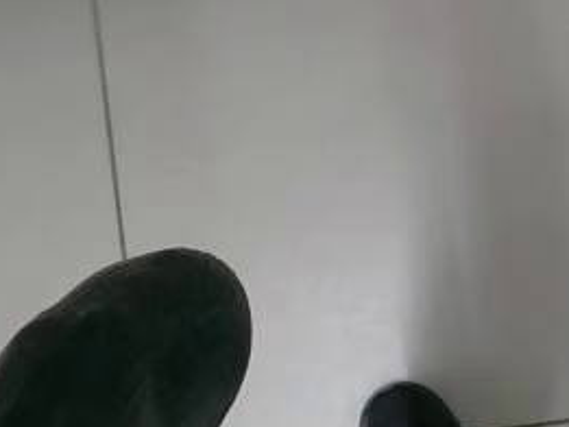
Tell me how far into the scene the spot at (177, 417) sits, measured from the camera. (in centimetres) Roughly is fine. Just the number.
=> 8
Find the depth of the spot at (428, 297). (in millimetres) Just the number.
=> 624
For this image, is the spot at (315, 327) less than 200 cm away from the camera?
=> Yes.
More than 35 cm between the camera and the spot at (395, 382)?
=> Yes.
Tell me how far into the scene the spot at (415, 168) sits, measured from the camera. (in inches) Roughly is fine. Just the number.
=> 25
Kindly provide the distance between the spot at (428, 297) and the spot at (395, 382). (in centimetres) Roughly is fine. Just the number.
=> 6
